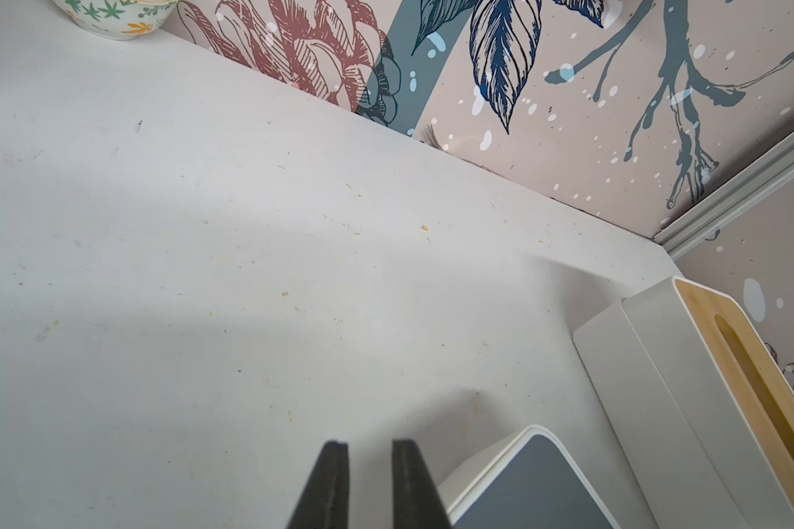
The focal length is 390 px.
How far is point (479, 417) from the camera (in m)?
0.285
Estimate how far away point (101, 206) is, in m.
0.248
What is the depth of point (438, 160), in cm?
51.0
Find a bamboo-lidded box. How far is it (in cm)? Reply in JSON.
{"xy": [737, 473], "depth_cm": 26.8}
